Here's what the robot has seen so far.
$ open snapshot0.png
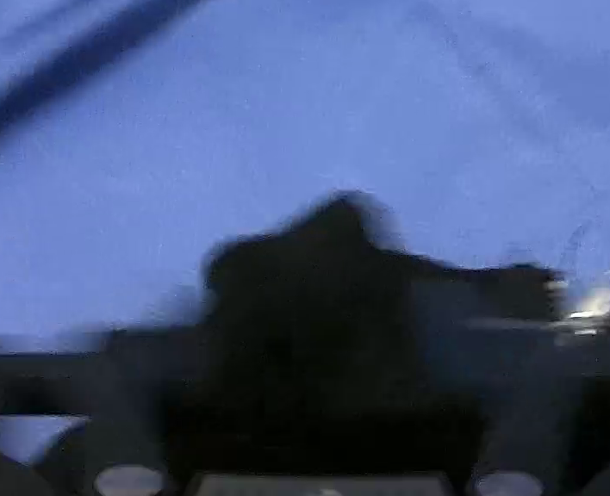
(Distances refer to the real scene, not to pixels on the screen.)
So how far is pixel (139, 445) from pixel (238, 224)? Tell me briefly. Approximately 0.110 metres.
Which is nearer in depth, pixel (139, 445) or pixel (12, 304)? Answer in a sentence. Pretty sure it's pixel (139, 445).
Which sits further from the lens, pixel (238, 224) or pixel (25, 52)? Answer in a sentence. Pixel (25, 52) is more distant.
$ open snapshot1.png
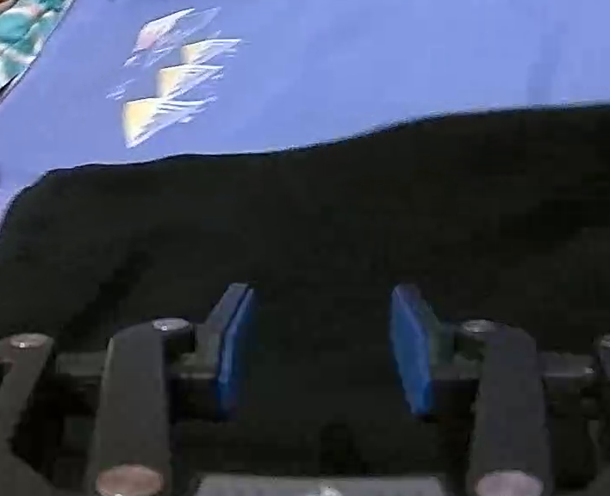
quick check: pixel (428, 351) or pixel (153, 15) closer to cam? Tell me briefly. Looks like pixel (428, 351).
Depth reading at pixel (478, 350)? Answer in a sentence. That's 0.095 metres.
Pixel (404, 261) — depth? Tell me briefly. Maybe 0.236 metres.
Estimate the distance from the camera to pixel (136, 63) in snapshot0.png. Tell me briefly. Roughly 0.208 metres.
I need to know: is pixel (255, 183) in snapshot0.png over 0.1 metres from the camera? yes
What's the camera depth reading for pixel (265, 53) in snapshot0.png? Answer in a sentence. It's 0.199 metres away.
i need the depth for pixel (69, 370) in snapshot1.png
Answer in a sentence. It's roughly 0.088 metres from the lens.
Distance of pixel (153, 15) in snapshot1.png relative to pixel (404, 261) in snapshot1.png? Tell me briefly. ~0.559 metres
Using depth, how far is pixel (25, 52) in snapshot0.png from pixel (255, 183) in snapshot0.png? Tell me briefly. 0.100 metres or so.
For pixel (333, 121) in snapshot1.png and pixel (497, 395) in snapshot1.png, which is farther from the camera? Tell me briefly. Looks like pixel (333, 121) in snapshot1.png.
